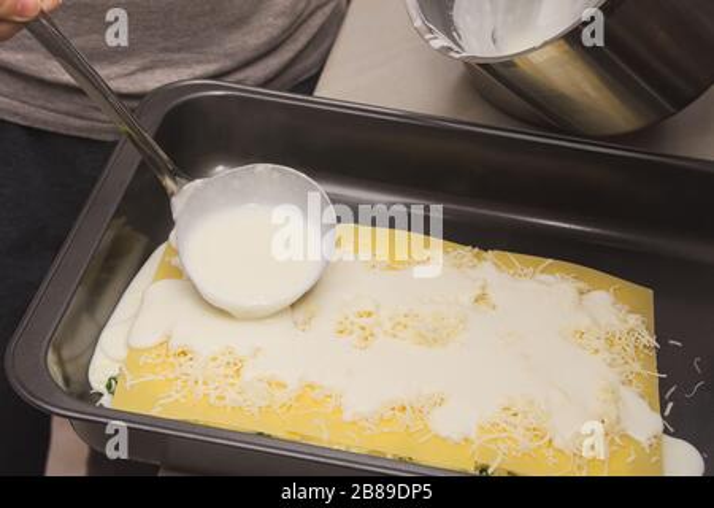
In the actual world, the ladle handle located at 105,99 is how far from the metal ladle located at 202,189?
3.1 in.
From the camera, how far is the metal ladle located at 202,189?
33.2 in.
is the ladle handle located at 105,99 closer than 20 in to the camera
No.
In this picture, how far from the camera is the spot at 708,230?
33.6 in.
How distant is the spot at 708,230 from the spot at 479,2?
7.2 in.
